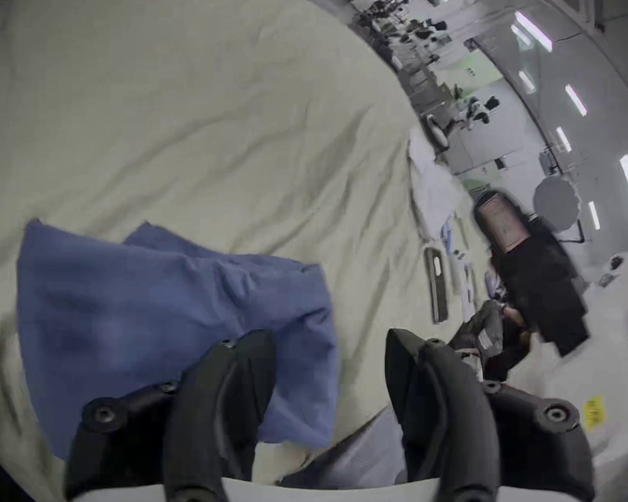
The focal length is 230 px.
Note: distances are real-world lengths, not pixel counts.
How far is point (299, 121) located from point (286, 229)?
15.9cm

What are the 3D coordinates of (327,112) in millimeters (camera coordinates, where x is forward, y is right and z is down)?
(322, 20, -224)

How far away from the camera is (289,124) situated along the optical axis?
0.852 feet

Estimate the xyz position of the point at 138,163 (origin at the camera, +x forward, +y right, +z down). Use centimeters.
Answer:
(13.9, -14.3, -6.6)

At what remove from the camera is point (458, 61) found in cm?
308.6

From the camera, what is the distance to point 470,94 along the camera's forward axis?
3.02m

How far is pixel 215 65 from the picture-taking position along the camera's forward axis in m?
0.19

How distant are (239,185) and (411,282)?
31.6cm

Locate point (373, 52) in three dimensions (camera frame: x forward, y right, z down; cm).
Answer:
(72.1, 25.3, -87.5)

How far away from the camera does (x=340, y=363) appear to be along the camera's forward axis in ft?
0.76

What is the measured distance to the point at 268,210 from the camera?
0.22 meters

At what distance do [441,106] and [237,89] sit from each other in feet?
16.07

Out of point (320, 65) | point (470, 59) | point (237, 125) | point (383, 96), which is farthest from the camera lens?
point (470, 59)

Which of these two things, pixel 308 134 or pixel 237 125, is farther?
pixel 308 134

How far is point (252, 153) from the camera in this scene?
217 mm

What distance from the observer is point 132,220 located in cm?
13.3

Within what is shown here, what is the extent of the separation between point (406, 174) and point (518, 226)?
40.4cm

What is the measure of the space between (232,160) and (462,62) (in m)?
5.88

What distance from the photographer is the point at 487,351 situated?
1.15 metres

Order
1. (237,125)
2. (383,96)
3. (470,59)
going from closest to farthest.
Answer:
(237,125) < (383,96) < (470,59)

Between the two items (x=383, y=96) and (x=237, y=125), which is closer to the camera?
(x=237, y=125)

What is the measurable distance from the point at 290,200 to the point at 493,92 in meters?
5.27
